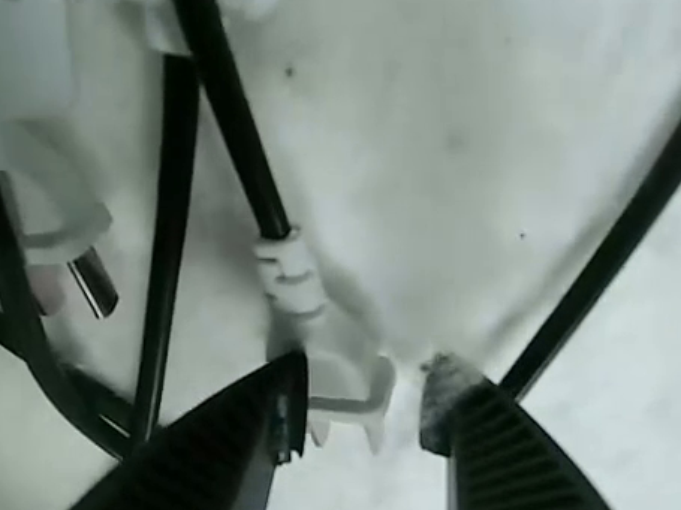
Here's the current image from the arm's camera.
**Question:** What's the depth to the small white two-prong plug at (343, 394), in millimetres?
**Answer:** 124

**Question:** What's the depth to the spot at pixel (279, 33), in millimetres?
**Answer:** 103

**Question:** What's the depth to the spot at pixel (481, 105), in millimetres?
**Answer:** 105

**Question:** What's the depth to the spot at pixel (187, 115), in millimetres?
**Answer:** 109

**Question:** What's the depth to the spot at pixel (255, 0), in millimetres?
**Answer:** 83

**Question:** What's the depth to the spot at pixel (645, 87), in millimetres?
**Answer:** 101

